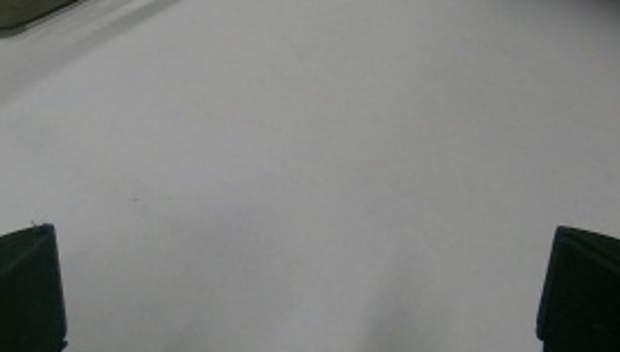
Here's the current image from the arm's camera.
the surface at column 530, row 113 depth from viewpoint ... 9 inches
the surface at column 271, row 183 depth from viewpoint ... 7 inches
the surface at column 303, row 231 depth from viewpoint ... 6 inches
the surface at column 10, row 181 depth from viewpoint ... 6 inches
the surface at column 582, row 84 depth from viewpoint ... 11 inches
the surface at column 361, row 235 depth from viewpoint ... 6 inches
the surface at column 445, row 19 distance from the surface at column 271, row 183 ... 7 inches
